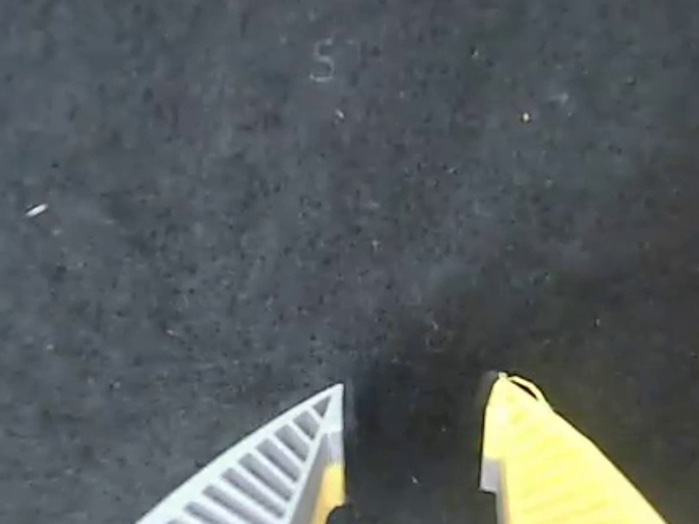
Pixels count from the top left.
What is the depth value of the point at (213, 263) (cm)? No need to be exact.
13 cm.
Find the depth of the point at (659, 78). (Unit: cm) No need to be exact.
11 cm.
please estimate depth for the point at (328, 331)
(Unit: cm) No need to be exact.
13 cm.
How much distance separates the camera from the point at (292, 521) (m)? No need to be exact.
0.09 m.
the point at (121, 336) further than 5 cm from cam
Yes.
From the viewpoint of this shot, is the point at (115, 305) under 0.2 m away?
Yes.
